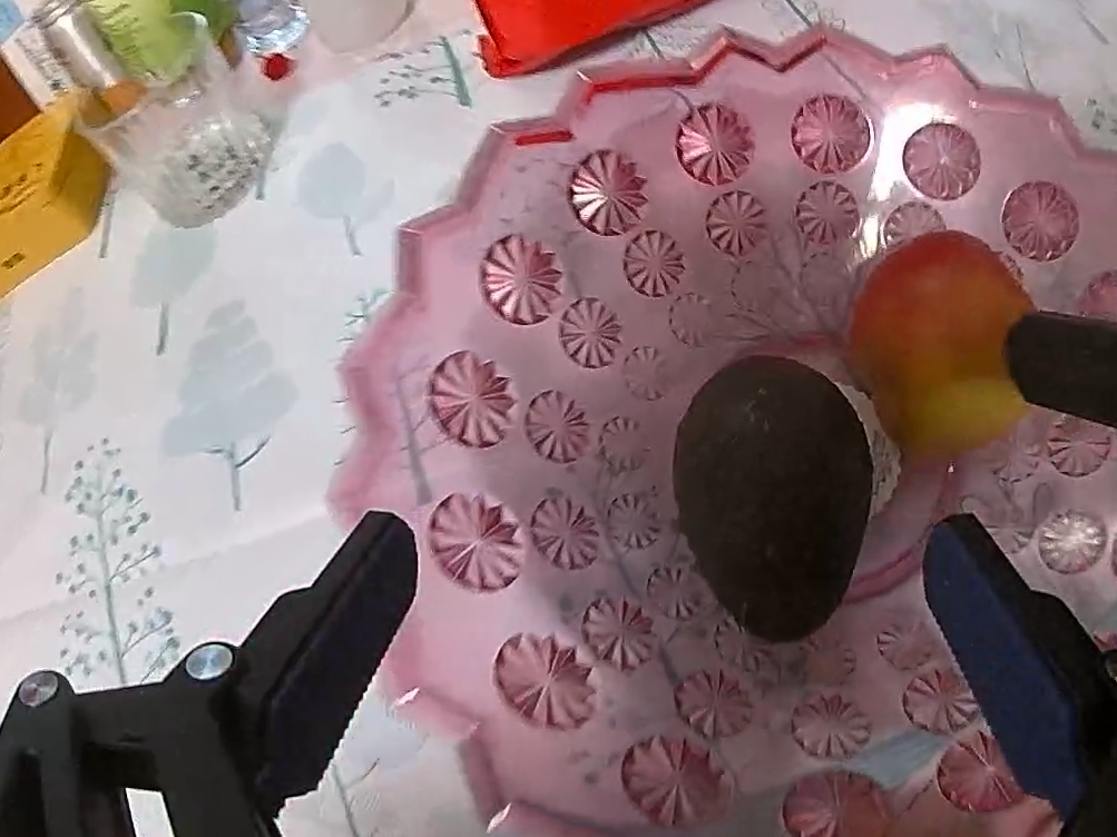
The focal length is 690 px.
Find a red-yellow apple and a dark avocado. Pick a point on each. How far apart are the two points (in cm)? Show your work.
Red-yellow apple: at (934, 312), depth ≈ 18.1 cm
Dark avocado: at (774, 453), depth ≈ 17.4 cm
Offset in the image plane ≈ 6.0 cm
Depth offset = 18.1 - 17.4 = 0.7 cm
Straight-line distance = √(offset in the image plane² + depth offset²) = √(6.0² + 0.7²) = 6.0 cm
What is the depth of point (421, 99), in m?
0.322
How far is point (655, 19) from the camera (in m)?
0.339
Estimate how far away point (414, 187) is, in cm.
29.4
